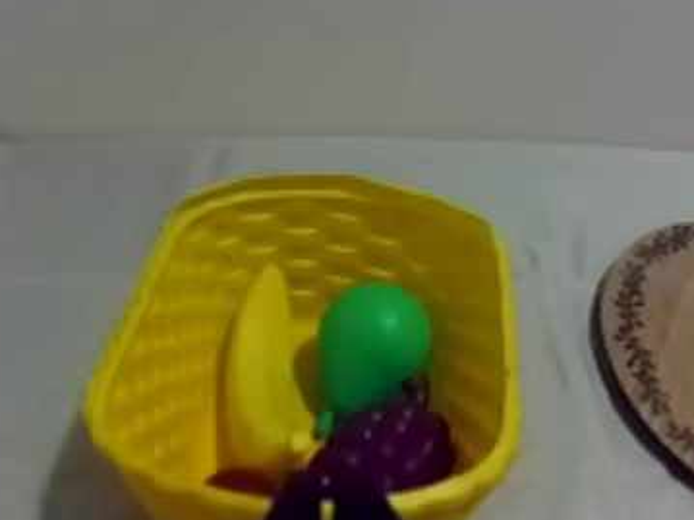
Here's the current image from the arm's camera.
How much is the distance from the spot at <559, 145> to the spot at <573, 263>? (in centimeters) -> around 18 centimeters
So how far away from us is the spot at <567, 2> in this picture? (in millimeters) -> around 625 millimeters
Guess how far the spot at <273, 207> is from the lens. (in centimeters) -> around 43 centimeters
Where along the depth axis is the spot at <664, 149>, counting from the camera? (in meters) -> around 0.70 meters
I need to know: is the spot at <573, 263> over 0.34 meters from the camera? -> yes
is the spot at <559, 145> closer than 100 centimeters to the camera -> yes
